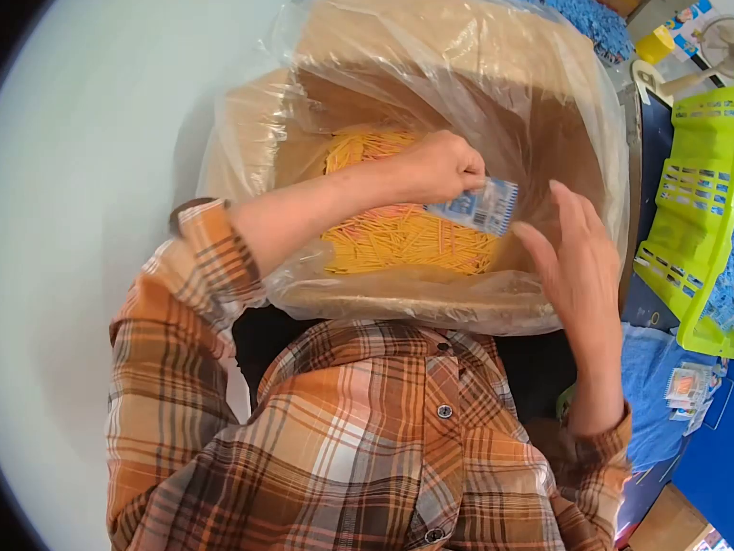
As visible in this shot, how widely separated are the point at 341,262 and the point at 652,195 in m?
0.52

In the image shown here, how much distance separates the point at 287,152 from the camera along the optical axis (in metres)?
0.29

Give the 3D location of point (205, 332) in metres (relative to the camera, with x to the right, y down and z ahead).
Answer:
(-0.122, 0.041, 0.193)

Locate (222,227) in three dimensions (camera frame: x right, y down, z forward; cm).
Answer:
(-10.5, -3.4, 19.1)

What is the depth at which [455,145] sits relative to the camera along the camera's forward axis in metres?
0.24

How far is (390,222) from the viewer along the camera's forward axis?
498 mm

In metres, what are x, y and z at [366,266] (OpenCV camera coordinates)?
(-0.001, -0.015, 0.500)

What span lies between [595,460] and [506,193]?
0.31m

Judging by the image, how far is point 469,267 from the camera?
0.50m

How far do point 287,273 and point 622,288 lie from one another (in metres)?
0.42

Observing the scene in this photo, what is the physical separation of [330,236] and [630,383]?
1.915ft

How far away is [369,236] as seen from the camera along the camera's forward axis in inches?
19.74

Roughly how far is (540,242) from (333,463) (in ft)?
0.78

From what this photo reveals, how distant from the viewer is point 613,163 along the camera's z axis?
0.670ft

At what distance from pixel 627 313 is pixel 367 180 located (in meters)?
0.40

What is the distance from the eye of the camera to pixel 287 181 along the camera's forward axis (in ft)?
1.03

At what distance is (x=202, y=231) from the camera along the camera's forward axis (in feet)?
0.61

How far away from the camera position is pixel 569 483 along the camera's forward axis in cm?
21.0
